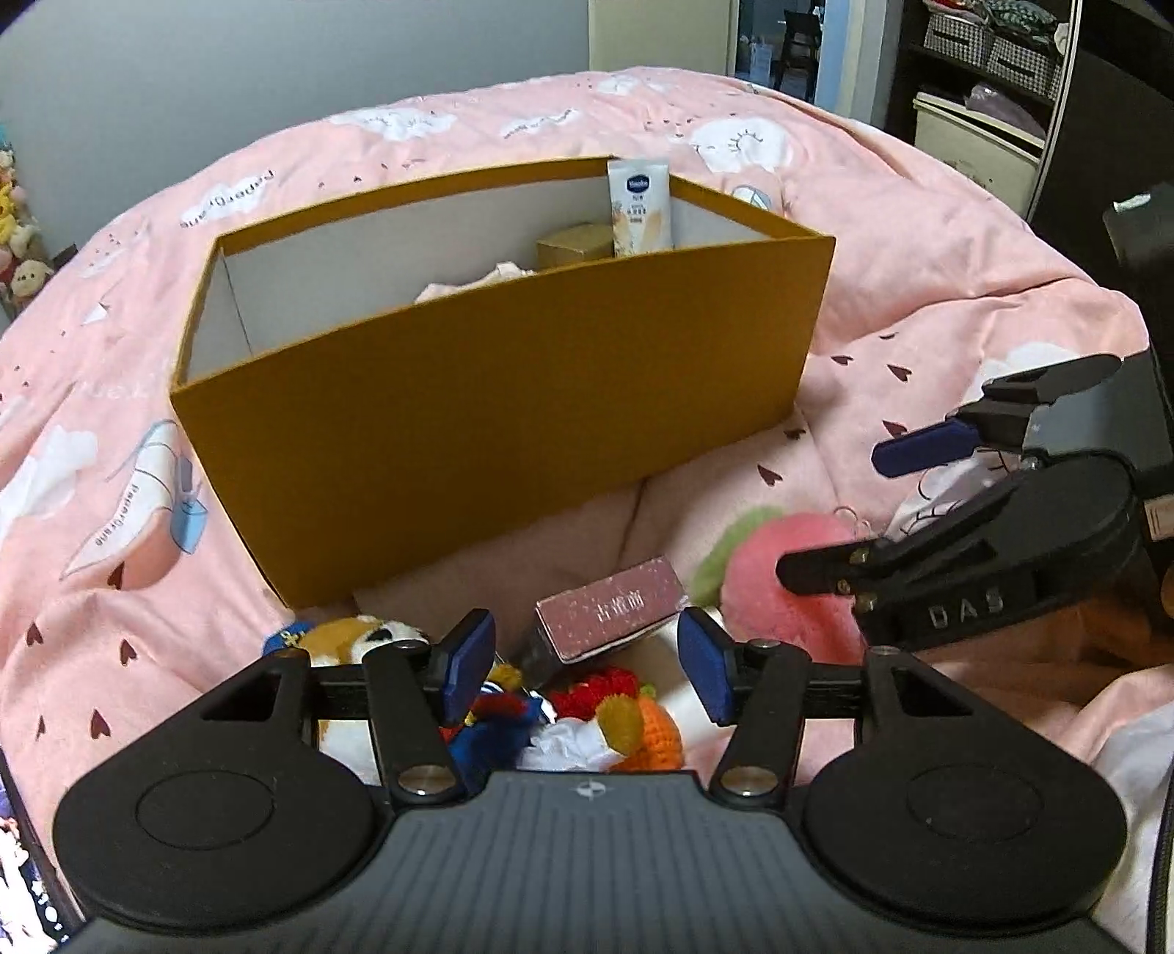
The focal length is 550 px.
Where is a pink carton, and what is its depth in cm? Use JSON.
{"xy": [613, 608], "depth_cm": 19.2}
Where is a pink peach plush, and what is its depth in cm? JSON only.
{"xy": [753, 587], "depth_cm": 21.5}
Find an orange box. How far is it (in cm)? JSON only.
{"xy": [498, 411], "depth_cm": 20.2}
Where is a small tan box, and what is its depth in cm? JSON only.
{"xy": [574, 245], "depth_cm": 34.9}
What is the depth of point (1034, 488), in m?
0.110
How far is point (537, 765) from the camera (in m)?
0.146
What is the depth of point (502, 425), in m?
0.207
